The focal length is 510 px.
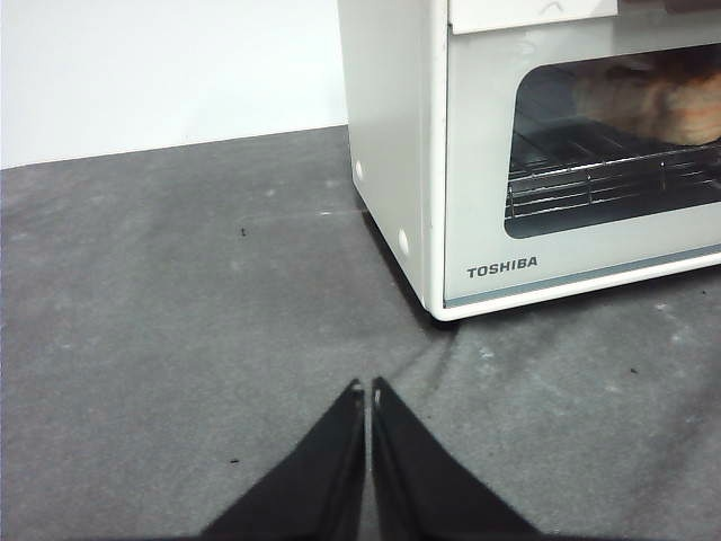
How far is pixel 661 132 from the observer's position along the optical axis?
29.1 centimetres

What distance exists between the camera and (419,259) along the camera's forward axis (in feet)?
0.928

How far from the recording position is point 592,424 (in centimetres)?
25.4

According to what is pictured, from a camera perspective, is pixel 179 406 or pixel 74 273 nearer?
pixel 179 406

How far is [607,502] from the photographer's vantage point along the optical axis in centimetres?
21.9

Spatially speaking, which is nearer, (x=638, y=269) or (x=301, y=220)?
(x=638, y=269)

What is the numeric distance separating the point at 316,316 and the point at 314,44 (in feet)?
1.355

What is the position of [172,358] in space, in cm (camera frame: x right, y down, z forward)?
(-12.1, 5.4, 31.6)

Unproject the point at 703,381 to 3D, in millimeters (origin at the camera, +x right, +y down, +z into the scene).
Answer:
(177, 59, 272)

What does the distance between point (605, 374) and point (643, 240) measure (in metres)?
0.082

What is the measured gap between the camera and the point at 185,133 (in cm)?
65.0

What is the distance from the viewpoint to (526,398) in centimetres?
27.1

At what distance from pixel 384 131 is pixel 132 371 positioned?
20.9cm

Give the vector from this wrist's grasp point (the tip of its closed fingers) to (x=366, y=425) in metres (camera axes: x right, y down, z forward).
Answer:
(-0.001, 0.032, 0.062)

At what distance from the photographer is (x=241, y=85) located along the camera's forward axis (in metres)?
0.632

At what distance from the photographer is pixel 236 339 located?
32.8 centimetres

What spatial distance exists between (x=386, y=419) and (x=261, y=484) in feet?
0.089

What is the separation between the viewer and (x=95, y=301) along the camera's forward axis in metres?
0.375

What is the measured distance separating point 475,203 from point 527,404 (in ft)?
0.354

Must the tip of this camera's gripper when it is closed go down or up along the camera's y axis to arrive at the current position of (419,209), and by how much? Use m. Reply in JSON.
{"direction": "up", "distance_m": 0.059}

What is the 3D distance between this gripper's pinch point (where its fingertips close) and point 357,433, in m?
0.040

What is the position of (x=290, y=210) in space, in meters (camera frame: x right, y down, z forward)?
(-0.075, -0.058, 0.484)

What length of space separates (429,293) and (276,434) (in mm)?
110

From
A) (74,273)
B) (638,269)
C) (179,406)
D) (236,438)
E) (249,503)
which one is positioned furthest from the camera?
(74,273)

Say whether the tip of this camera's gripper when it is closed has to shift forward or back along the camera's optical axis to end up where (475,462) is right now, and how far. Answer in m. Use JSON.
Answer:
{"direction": "forward", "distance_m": 0.108}

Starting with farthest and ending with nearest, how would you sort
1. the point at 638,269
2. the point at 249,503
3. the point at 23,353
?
the point at 23,353
the point at 638,269
the point at 249,503

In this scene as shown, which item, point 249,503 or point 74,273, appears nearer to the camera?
point 249,503
